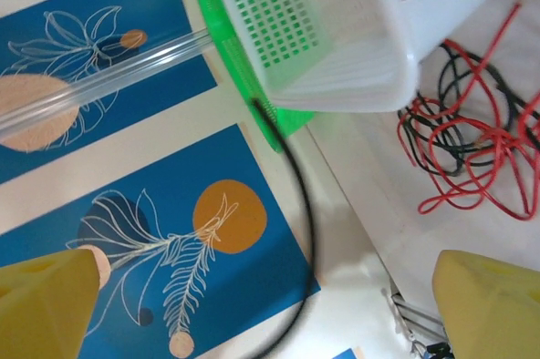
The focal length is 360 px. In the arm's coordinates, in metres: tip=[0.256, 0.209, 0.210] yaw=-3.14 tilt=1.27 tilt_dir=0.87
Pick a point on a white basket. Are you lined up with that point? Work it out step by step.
White basket: at (338, 5)
Spot straight below the gripper: right of the image
Offset right in the image ≈ -0.201 m
Offset up in the image ≈ -0.242 m
Image right, in the arm's axes = (cos(yaw), sin(yaw)) = (cos(-3.14), sin(-3.14)) = (-1.000, -0.002)
Image up, in the arm's axes = (-sin(yaw), cos(yaw)) = (0.002, -1.000)
Move = offset right · image right + offset up · image up = -0.201 · (-1.000, -0.002) + (-0.242) · (0.002, -1.000) = (0.201, 0.242) m
New position = tip + move = (0.256, 0.209) + (0.201, 0.242) = (0.457, 0.451) m
Distance to move = √(0.201² + 0.242²) = 0.315 m
Lined up (within 0.02 m)? 0.315 ≥ 0.02, so no
